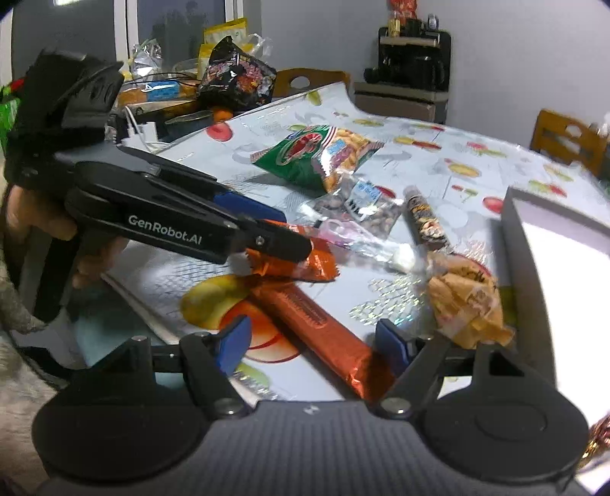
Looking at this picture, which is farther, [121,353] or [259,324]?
[259,324]

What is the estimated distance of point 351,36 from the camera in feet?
4.44

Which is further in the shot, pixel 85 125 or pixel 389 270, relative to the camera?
pixel 389 270

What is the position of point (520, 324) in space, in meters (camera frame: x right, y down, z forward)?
(0.146, 0.049, 0.153)

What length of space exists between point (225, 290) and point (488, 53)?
163.2 centimetres

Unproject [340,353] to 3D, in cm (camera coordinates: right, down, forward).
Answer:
(1.5, 5.1, 13.9)

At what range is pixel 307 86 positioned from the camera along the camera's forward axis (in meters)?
0.87

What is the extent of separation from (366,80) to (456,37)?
595 millimetres

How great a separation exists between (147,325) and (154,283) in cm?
4.3

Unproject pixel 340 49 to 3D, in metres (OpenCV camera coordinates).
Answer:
(0.188, -1.299, 1.442)

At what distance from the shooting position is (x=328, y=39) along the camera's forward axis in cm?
135.6

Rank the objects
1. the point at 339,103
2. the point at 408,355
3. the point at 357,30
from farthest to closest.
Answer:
the point at 357,30 → the point at 339,103 → the point at 408,355

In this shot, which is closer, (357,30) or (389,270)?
(389,270)

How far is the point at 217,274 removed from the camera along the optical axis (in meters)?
0.22

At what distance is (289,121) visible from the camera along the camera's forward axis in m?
0.61

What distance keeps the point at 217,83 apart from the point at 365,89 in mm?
847

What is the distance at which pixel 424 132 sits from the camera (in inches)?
24.47

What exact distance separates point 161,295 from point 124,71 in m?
1.03

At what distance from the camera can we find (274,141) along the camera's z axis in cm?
52.8

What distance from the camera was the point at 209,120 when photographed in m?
0.61

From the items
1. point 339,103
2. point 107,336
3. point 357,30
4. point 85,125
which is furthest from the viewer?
point 357,30

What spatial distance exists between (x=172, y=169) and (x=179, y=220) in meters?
0.09

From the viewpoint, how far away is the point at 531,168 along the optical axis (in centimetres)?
45.2
